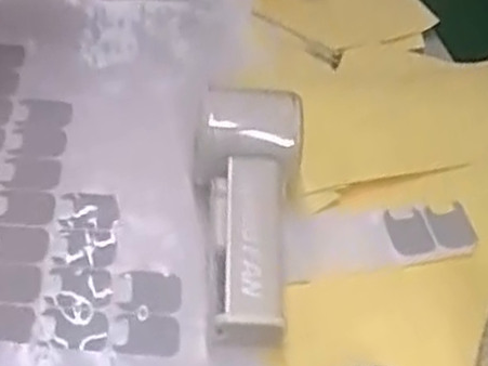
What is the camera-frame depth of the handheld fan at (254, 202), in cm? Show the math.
Edge pixels: (254, 89), (228, 342)
Physical span across the line of sight ≈ 13.9 cm
Span in pixels = √((254 - 228)² + (342 - 89)²) = 254 px
Focal length ≈ 820 px
Depth = focal length · physical span / span in pixels = 820 · 13.9 / 254 = 44.9 cm
